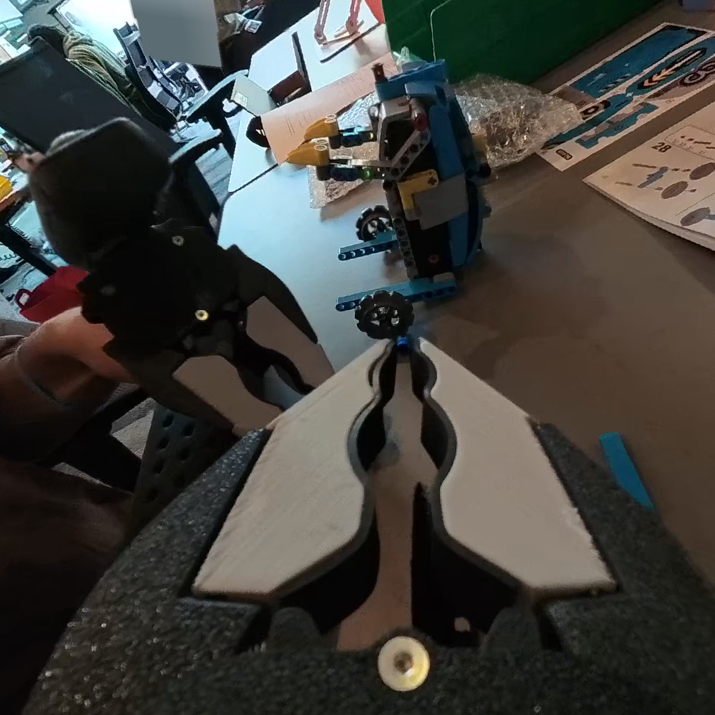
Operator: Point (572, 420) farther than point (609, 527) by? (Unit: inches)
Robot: ~5.3 inches
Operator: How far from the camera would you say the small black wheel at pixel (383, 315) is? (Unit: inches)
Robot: ~11.6 inches
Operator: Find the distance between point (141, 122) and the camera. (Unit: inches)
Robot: ~54.9 inches
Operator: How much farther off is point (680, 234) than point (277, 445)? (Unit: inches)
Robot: ~5.4 inches
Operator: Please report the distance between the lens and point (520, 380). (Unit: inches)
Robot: ~9.1 inches
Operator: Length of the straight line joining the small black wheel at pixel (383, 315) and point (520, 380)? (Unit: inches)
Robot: ~4.1 inches
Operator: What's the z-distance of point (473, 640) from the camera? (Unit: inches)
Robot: ~6.5 inches
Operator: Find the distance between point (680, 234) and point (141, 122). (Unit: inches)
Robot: ~60.3 inches
